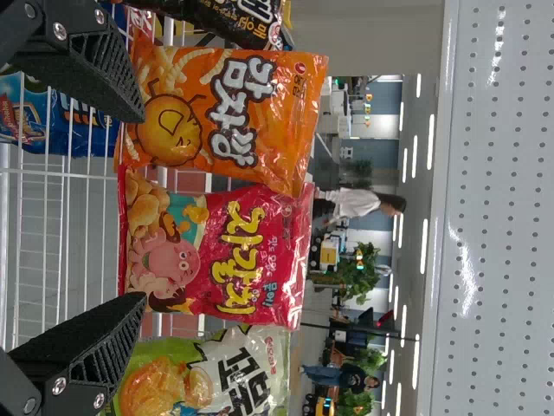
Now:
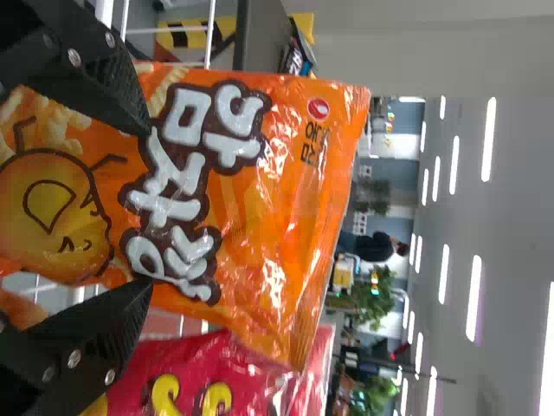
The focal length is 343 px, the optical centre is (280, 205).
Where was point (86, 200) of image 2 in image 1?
[189, 118]
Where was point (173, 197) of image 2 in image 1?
[232, 114]
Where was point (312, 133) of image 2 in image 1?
[297, 81]
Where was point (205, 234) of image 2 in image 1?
[249, 131]
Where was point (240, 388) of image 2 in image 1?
[268, 209]
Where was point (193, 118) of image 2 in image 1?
[238, 75]
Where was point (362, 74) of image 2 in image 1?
[337, 56]
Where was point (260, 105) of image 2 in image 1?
[271, 67]
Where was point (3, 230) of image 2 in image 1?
[146, 135]
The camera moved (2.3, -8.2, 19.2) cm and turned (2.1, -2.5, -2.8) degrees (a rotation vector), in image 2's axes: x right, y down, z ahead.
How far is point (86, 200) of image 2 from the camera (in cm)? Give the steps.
Same point in image 1: (189, 118)
Lens distortion: small
With the camera's turn undone = (189, 118) rotated by (-2.1, 2.5, 2.8) degrees = (210, 128)
Disparity in x = 210 - 86 = 124 px
Pixels from centre = 210 - 280 = -70 px
Depth = (focal length * move right - pixels from centre * move ahead) / disparity = (343 * 2.3 - (-70) * 19.2) / 124 = (788.9 - (-1344)) / 124 = 2132.9 / 124 = 17.2 cm
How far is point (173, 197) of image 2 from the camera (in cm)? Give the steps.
Same point in image 1: (232, 114)
Lens distortion: small
With the camera's turn undone = (232, 114) rotated by (-2.1, 2.5, 2.8) degrees = (252, 126)
Disparity in x = 252 - 173 = 79 px
Pixels from centre = 252 - 280 = -28 px
Depth = (focal length * move right - pixels from centre * move ahead) / disparity = (343 * 2.3 - (-28) * 19.2) / 79 = (788.9 - (-537.6)) / 79 = 1326.5 / 79 = 16.8 cm
